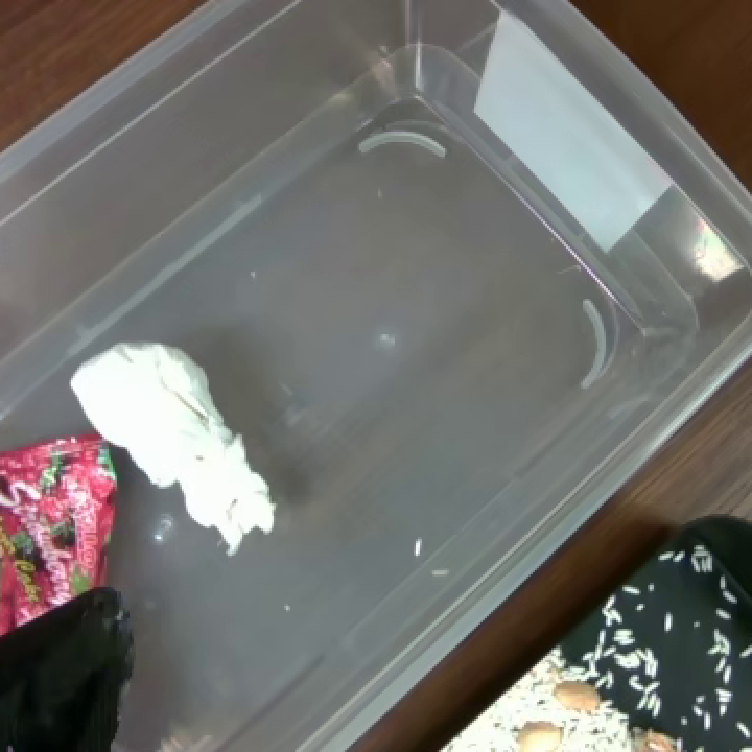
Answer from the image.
- Check the distance from my fingertips to the red printed snack wrapper at (47, 481). Roughly is fine.
- 23 cm.
